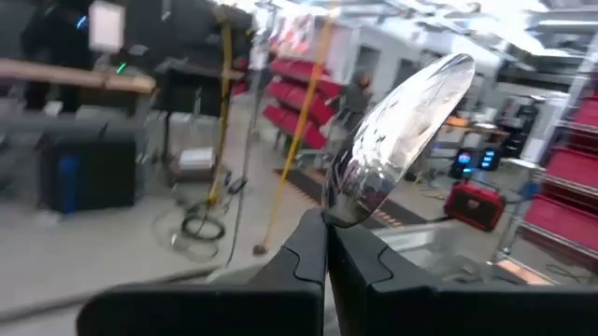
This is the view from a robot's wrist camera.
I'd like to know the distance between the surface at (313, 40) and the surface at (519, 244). That's roughly 2.78 m.
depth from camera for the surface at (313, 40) I'd estimate 3.38 m.
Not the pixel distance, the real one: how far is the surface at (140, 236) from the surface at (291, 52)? That's roughly 2.65 m.
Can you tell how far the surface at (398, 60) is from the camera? The depth is 4.46 m.
